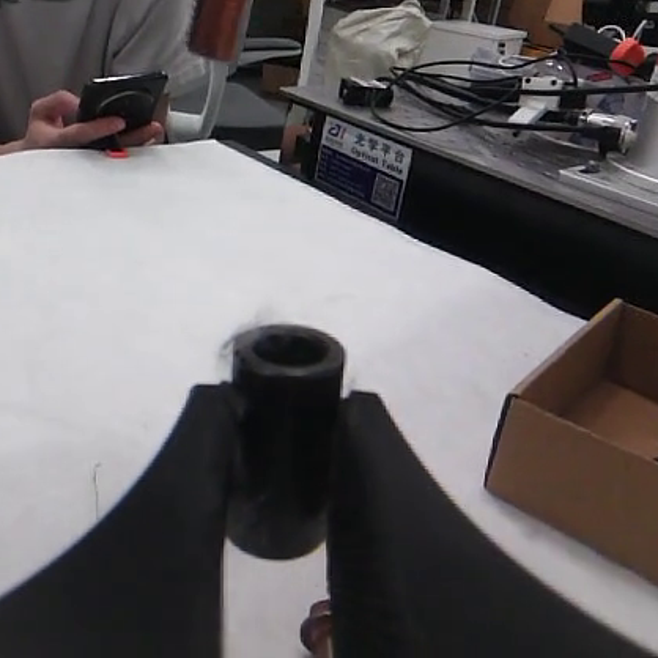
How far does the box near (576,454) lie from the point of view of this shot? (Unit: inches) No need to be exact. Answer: 12 inches
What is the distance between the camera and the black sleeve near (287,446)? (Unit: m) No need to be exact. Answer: 0.11 meters
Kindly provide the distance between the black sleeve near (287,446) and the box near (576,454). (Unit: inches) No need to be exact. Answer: 9 inches
